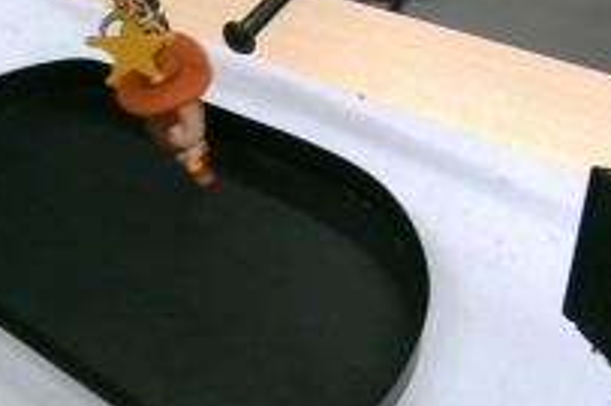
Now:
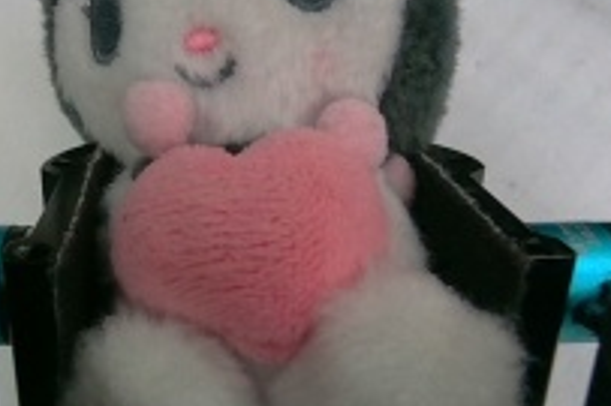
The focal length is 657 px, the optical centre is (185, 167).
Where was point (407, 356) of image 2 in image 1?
out of view
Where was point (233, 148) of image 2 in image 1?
out of view
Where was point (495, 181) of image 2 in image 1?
out of view
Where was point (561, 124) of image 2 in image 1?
out of view
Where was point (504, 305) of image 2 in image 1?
on the gripper
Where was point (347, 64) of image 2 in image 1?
out of view
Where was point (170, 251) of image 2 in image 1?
out of view
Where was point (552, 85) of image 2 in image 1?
out of view
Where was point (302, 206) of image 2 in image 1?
out of view
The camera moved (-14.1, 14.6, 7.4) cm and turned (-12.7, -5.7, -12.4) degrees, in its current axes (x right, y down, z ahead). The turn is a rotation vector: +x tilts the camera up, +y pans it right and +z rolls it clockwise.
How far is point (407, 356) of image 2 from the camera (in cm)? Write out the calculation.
Same point in image 1: out of view, so can't triangulate
Depth by eye ≈ 6.2 cm
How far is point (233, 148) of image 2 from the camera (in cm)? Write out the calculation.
Same point in image 1: out of view, so can't triangulate
Depth by eye ≈ 8.0 cm
